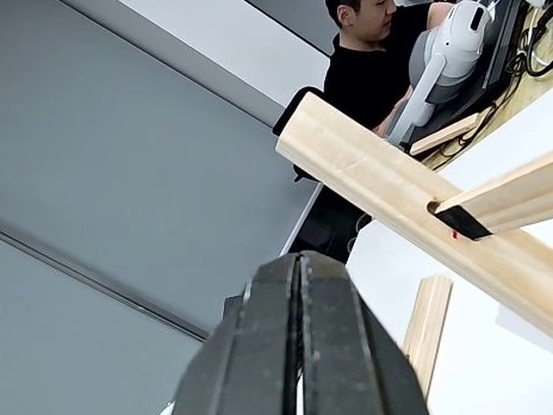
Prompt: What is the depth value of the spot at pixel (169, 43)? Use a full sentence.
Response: The spot at pixel (169, 43) sits 1826 mm from the camera.

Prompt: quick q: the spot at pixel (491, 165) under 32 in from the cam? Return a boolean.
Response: True

